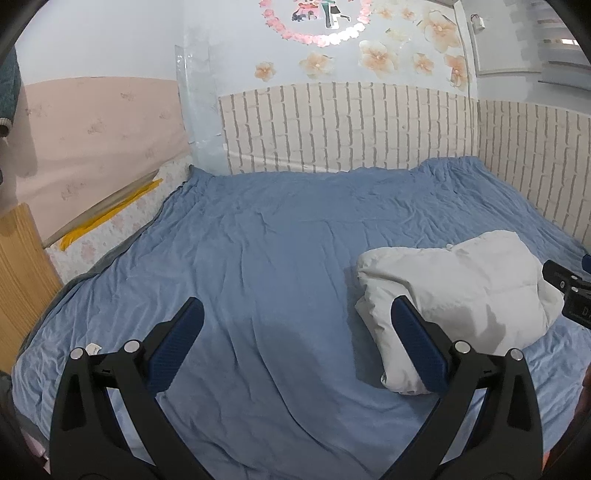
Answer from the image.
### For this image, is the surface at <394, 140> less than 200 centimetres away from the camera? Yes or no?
yes

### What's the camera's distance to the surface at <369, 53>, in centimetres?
74.7 centimetres

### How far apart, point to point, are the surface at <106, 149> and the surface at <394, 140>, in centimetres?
126.5 centimetres

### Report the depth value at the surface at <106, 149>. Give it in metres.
0.573 metres

